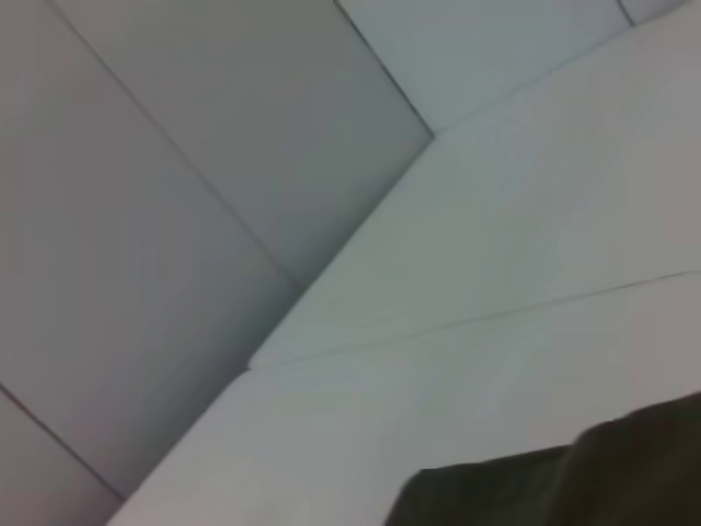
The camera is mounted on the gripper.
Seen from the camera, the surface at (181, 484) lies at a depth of 73.3 cm.
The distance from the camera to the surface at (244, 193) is 106.5 cm.
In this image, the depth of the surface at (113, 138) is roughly 96.6 cm.
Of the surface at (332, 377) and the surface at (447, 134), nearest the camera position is the surface at (332, 377).
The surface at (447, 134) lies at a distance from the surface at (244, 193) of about 39.9 cm.
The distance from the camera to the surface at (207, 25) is 106.1 cm.
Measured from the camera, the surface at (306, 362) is 77.7 cm away.
